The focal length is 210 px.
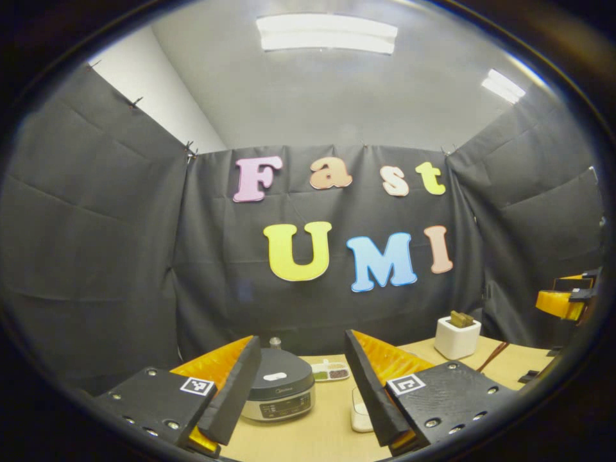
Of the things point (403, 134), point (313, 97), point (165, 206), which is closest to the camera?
point (165, 206)

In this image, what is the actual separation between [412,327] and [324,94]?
106.16 inches

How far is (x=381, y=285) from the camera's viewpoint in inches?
37.78

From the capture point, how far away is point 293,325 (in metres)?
0.898

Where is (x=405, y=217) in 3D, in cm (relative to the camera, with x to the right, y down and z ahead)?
(56.4, -9.0, 108.6)

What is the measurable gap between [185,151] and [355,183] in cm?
122.0

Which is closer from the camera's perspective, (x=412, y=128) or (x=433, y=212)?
(x=433, y=212)

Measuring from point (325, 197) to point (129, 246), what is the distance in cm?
106.6

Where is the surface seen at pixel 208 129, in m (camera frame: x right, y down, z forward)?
(-1.391, -1.645, 2.334)

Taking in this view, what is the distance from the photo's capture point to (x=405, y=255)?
1.004 metres

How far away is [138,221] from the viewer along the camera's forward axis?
2.506ft

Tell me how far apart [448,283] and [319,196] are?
938 millimetres

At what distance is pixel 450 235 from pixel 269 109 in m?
2.591

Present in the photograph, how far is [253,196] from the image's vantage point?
1.150m

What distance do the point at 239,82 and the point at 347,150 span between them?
73.64 inches

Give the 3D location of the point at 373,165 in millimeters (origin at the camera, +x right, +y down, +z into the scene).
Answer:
(420, -473, 1213)

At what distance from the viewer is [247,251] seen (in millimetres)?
1029

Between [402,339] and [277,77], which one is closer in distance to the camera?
[402,339]

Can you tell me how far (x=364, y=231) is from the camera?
1.058 m

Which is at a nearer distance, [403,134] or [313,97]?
[313,97]

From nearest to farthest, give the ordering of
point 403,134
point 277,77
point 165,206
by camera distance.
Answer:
point 165,206
point 277,77
point 403,134

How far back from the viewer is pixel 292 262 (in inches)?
39.59

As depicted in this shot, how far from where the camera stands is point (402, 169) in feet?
3.943
